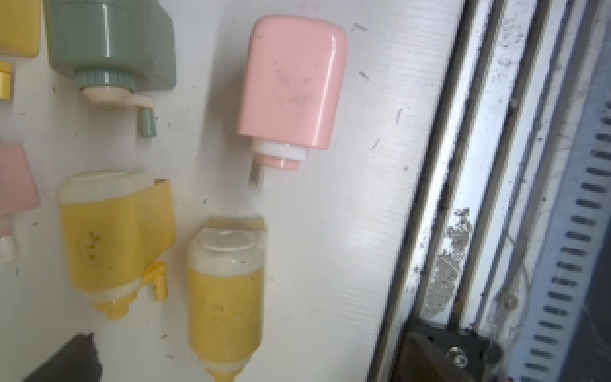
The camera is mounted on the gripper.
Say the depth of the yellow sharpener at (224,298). Approximately 16.7 cm.
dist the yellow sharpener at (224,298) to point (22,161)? Approximately 20.2 cm.
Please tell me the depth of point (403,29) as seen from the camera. Approximately 24.2 cm.
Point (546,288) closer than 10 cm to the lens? Nope.
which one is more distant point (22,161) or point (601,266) Point (601,266).
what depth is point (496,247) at Approximately 26.8 cm.
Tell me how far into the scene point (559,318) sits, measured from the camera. Approximately 27.6 cm.
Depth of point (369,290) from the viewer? Approximately 26.5 cm.
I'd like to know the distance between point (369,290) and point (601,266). Approximately 16.5 cm.
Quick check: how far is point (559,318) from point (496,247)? Approximately 6.7 cm.
